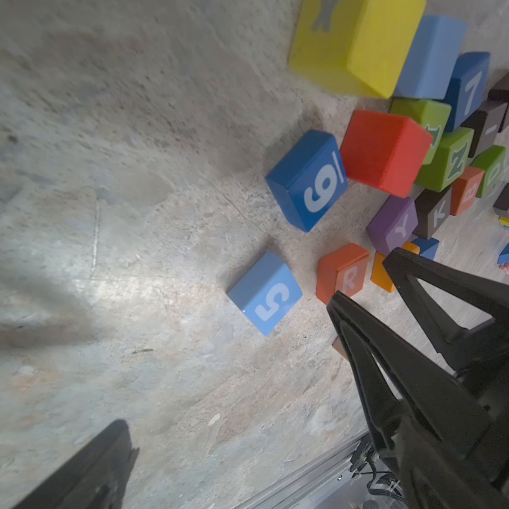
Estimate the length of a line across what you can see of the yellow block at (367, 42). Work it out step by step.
Real size: about 4.0 cm
Opposite edges: (295, 33), (409, 48)
Apparent size = sqrt((409 - 295)^2 + (48 - 33)^2) = 115 px
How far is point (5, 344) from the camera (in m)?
0.091
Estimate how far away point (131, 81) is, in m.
0.081
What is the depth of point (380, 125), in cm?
12.7
